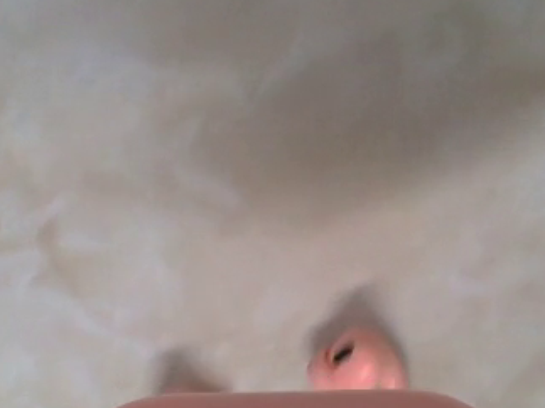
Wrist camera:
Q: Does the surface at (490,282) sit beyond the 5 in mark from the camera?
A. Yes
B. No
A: A
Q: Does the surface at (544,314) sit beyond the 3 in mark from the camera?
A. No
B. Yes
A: B
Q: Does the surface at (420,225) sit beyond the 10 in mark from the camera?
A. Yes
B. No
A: B
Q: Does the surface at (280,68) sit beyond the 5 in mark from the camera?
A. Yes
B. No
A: A
